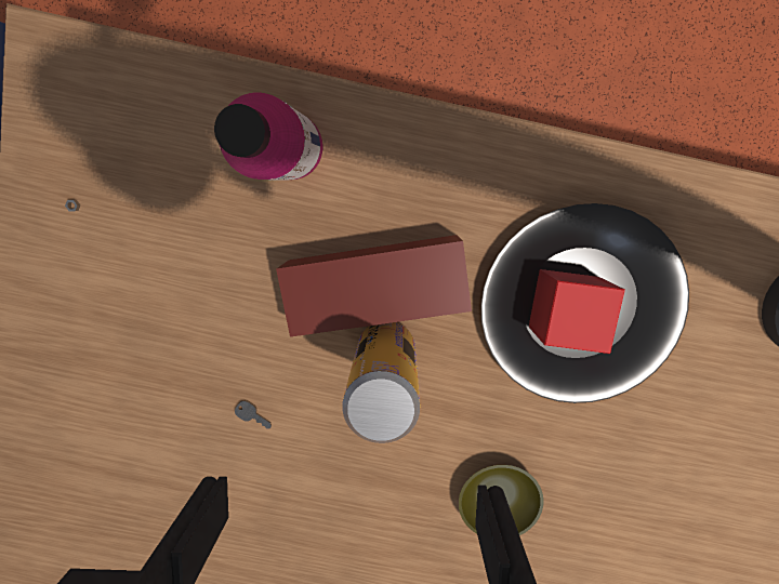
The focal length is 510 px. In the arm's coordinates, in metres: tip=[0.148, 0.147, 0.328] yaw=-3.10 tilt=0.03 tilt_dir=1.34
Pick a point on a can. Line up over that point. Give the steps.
Can: pixel (383, 385)
Where the gripper would land: (384, 289)
Error right in the picture ≈ 0.004 m
Error up in the picture ≈ -0.046 m
Picture right, in the arm's axes = (cos(yaw), sin(yaw)) = (cos(-3.10), sin(-3.10)) = (-0.999, -0.042)
Picture up, in the arm's axes = (-sin(yaw), cos(yaw)) = (0.042, -0.999)
Move = error right × picture right + error up × picture up = 0.004 × (-0.999, -0.042) + (-0.046) × (0.042, -0.999) = (-0.006, 0.046) m
Goal = tip + move = (0.148, 0.147) + (-0.006, 0.046) = (0.142, 0.193) m
Distance to move = √((-0.006)² + 0.046²) = 0.046 m
Lined up already (within 0.02 m)? 0.046 ≥ 0.02, so no
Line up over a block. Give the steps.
Block: pixel (374, 286)
Where the gripper would land: (384, 289)
Error right in the picture ≈ -0.008 m
Error up in the picture ≈ 0.002 m
Picture right, in the arm's axes = (cos(yaw), sin(yaw)) = (cos(-3.10), sin(-3.10)) = (-0.999, -0.042)
Picture up, in the arm's axes = (-sin(yaw), cos(yaw)) = (0.042, -0.999)
Move = error right × picture right + error up × picture up = -0.008 × (-0.999, -0.042) + 0.002 × (0.042, -0.999) = (0.008, -0.002) m
Goal = tip + move = (0.148, 0.147) + (0.008, -0.002) = (0.156, 0.145) m
Distance to move = √(0.008² + (-0.002)²) = 0.008 m
Lined up already (within 0.02 m)? 0.008 < 0.02, so yes
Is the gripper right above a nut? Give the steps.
Nut: pixel (69, 206)
Where the gripper would land: (384, 289)
Error right in the picture ≈ -0.281 m
Error up in the picture ≈ 0.058 m
Picture right, in the arm's axes = (cos(yaw), sin(yaw)) = (cos(-3.10), sin(-3.10)) = (-0.999, -0.042)
Picture up, in the arm's axes = (-sin(yaw), cos(yaw)) = (0.042, -0.999)
Move = error right × picture right + error up × picture up = -0.281 × (-0.999, -0.042) + 0.058 × (0.042, -0.999) = (0.283, -0.046) m
Goal = tip + move = (0.148, 0.147) + (0.283, -0.046) = (0.431, 0.101) m
Distance to move = √(0.283² + (-0.046)²) = 0.287 m
Lined up (within 0.02 m)? 0.287 ≥ 0.02, so no
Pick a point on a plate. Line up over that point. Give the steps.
Plate: pixel (606, 256)
Where the gripper would land: (384, 289)
Error right in the picture ≈ 0.193 m
Error up in the picture ≈ 0.026 m
Picture right, in the arm's axes = (cos(yaw), sin(yaw)) = (cos(-3.10), sin(-3.10)) = (-0.999, -0.042)
Picture up, in the arm's axes = (-sin(yaw), cos(yaw)) = (0.042, -0.999)
Move = error right × picture right + error up × picture up = 0.193 × (-0.999, -0.042) + 0.026 × (0.042, -0.999) = (-0.192, -0.034) m
Goal = tip + move = (0.148, 0.147) + (-0.192, -0.034) = (-0.044, 0.113) m
Distance to move = √((-0.192)² + (-0.034)²) = 0.195 m
Lined up already (within 0.02 m)? 0.195 ≥ 0.02, so no
